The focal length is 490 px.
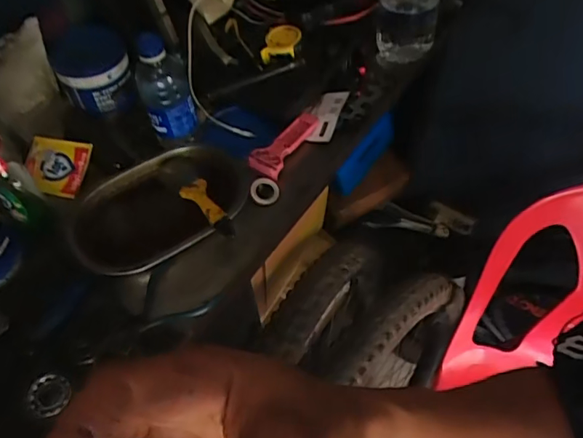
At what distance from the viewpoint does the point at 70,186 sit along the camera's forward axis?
2.163 ft

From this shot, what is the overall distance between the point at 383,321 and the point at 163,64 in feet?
1.515

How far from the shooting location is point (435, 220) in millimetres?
1289

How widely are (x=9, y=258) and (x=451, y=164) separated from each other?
0.819 meters

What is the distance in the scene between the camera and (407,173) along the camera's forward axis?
1.069 metres

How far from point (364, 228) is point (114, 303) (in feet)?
2.430

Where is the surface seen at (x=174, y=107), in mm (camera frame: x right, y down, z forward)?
(-152, -145, 641)

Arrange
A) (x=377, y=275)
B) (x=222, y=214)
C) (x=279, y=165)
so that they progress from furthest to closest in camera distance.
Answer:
1. (x=377, y=275)
2. (x=279, y=165)
3. (x=222, y=214)

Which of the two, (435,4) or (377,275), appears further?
(377,275)

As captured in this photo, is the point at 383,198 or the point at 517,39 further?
the point at 383,198

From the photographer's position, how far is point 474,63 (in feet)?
2.697

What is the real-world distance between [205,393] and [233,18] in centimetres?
73.5

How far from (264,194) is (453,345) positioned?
1.623 ft

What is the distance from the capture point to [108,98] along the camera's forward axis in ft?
2.311

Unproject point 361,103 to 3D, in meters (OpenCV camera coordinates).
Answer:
(0.105, -0.173, 0.741)

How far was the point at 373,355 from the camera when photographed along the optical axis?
0.679 m

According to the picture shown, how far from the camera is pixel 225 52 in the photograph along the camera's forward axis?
29.75 inches

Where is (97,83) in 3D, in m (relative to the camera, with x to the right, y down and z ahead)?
(-0.271, -0.189, 0.688)

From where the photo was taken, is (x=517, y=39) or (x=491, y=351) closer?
(x=517, y=39)

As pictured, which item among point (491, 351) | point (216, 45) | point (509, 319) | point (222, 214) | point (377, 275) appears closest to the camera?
point (222, 214)

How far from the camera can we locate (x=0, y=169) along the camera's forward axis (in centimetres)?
53.3

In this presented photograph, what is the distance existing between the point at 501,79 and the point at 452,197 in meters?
0.316

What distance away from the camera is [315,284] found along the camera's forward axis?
2.541 feet
